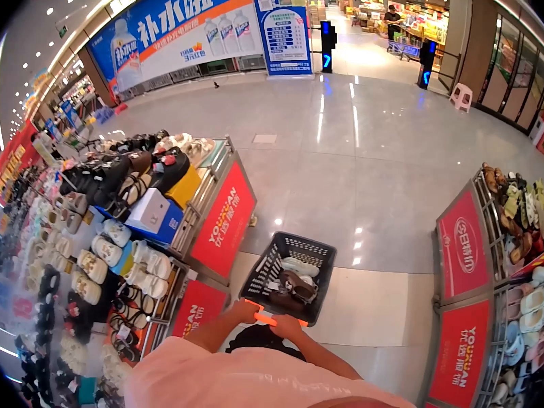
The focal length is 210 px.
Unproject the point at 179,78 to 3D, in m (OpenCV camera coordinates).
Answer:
(-2.505, -3.372, 4.484)

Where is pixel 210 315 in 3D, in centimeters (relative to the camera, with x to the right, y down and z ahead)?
(-40.4, 72.1, 117.0)

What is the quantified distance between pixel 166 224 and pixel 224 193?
48.3 cm

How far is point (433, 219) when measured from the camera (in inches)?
61.15

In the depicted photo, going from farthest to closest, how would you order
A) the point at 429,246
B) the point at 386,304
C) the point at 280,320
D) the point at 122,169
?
the point at 429,246 → the point at 386,304 → the point at 122,169 → the point at 280,320

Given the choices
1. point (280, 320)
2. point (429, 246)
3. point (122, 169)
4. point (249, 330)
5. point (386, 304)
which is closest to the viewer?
point (280, 320)

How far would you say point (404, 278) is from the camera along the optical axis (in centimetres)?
138.0

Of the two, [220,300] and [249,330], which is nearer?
[249,330]

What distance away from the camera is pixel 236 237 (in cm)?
149.1

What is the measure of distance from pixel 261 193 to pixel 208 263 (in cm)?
101.5

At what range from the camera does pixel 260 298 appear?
1.267 meters

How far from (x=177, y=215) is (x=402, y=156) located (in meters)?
2.144

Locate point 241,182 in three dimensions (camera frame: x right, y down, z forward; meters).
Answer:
(-0.211, -0.145, 1.423)

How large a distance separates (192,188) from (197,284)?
1.658 feet

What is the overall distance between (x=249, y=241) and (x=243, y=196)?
1.511ft

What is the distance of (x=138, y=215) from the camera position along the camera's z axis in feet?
2.223

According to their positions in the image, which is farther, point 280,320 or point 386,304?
point 386,304

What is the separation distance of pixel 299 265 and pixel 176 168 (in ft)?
3.337

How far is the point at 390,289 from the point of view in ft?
4.360

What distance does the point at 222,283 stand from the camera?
52.07 inches

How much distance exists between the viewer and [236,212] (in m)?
1.450

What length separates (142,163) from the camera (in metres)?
0.923

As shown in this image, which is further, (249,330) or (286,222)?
(286,222)
